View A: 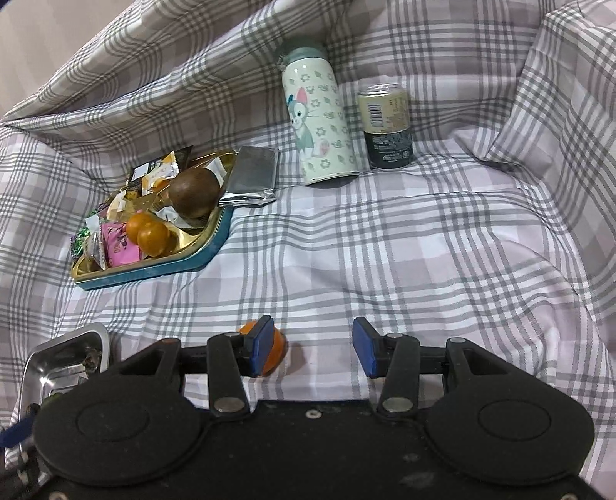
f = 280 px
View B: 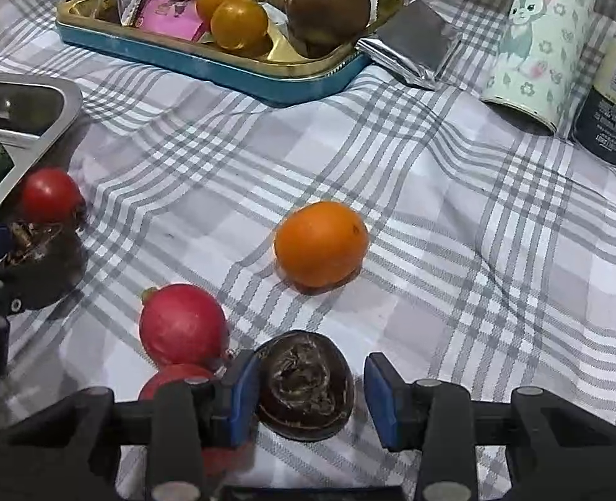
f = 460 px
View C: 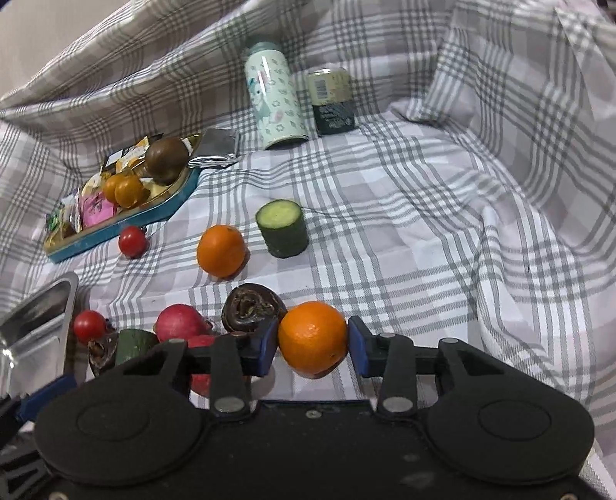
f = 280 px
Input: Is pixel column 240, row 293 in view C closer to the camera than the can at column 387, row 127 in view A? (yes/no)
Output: Yes
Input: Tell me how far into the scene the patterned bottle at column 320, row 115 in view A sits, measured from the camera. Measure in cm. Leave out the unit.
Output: 28.9
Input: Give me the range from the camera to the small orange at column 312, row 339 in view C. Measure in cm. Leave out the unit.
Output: 12.3
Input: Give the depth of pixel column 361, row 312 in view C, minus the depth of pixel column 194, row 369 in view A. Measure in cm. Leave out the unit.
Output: 9.7
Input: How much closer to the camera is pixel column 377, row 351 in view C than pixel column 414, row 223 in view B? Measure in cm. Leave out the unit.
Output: 14.3
